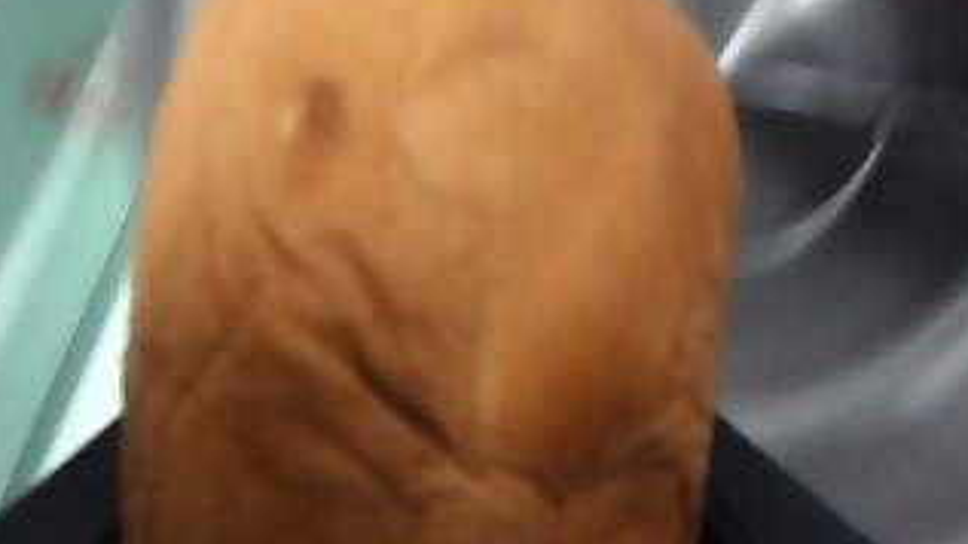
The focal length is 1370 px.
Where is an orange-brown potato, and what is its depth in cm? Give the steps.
Location: (438, 252)
Edges: (128, 357), (709, 410)
Size in the image = √((709 - 128)² + (410 - 357)²) = 583 px
Real size ≈ 4.0 cm
Distance from the camera = focal length × real size / size in the image = 1370 × 4.0 / 583 = 9.4 cm
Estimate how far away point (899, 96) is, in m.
0.218
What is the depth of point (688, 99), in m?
0.094
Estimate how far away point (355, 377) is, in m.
0.089
